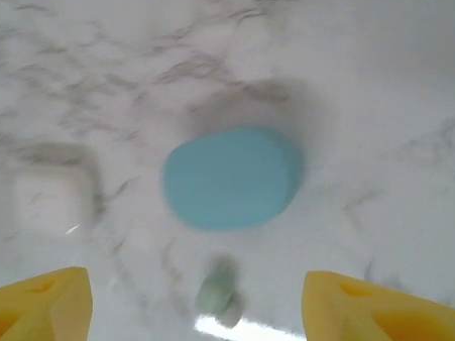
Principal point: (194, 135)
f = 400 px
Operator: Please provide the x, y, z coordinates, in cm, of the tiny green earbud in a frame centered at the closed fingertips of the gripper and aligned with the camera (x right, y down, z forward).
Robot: [1.0, 4.0, 9.1]
